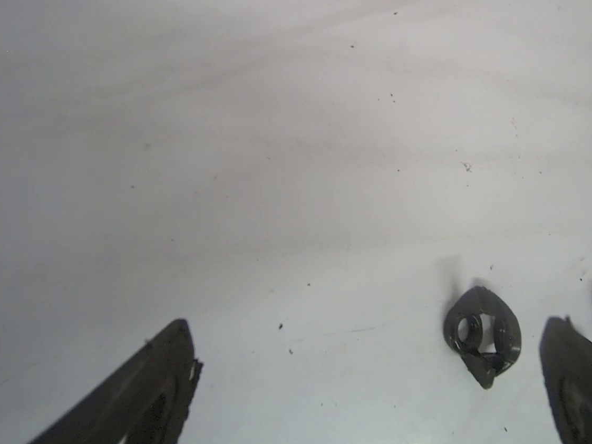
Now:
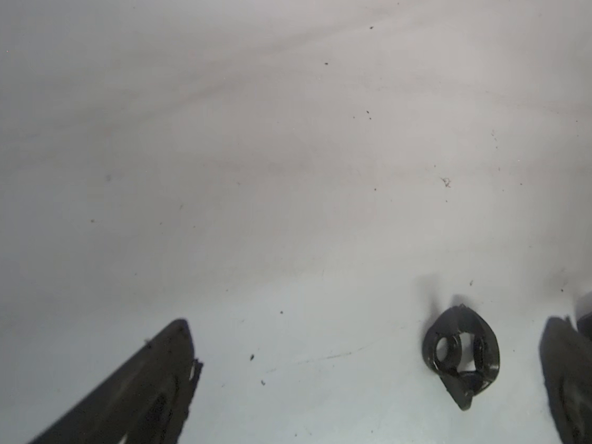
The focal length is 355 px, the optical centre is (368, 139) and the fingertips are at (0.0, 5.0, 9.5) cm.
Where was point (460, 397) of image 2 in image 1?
[482, 376]
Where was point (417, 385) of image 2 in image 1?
[438, 363]
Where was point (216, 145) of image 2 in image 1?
[244, 122]
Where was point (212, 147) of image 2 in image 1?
[240, 124]
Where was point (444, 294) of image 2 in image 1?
[464, 276]
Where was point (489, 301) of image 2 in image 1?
[509, 286]
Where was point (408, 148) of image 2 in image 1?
[431, 132]
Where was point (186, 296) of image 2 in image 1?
[211, 266]
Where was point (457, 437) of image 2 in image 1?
[478, 417]
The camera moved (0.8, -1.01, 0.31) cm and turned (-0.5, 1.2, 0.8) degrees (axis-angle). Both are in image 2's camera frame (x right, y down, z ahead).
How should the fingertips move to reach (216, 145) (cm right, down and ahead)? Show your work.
In image 1: (244, 122)
Lens distortion: small
With the camera's turn undone = (244, 122) rotated by (0.5, -1.2, -0.8) degrees = (235, 121)
Shift in y = 121 - 145 = -24 px
Pixels from centre = 121 - 139 = -18 px
Depth = (focal length × move down - pixels from centre × move ahead) / shift = (355 × (-1.01) - (-18) × 0.31) / (-24) = (-358.55 - (-5.58)) / (-24) = -352.97 / (-24) = 14.7 cm
Right of the camera = (x - centre x) × depth / focal length = (216 - 368) × 14.7 / 355 = -6.3 cm
Down from the camera = (y - centre y) × depth / focal length = (145 - 139) × 14.7 / 355 = 0.2 cm
Offset = (right, down, depth) - fingertips = (-6.3, 0.2, 14.7) - (0.0, 5.0, 9.5) = (-6.3, -4.8, 5.2) cm
If I closed now, would that point be between the fingertips? no
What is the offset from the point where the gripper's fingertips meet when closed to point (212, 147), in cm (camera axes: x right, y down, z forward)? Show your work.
In image 1: (240, 124)
Lens distortion: small
With the camera's turn undone = (240, 124) rotated by (0.5, -1.2, -0.8) degrees = (231, 123)
Shift in y = 123 - 147 = -24 px
Pixels from centre = 123 - 139 = -16 px
Depth = (focal length × move down - pixels from centre × move ahead) / shift = (355 × (-1.01) - (-16) × 0.31) / (-24) = (-358.55 - (-4.96)) / (-24) = -353.59 / (-24) = 14.7 cm
Right of the camera = (x - centre x) × depth / focal length = (212 - 368) × 14.7 / 355 = -6.5 cm
Down from the camera = (y - centre y) × depth / focal length = (147 - 139) × 14.7 / 355 = 0.3 cm
Offset = (right, down, depth) - fingertips = (-6.5, 0.3, 14.7) - (0.0, 5.0, 9.5) = (-6.5, -4.7, 5.2) cm
If I closed now, would that point be between the fingertips? no
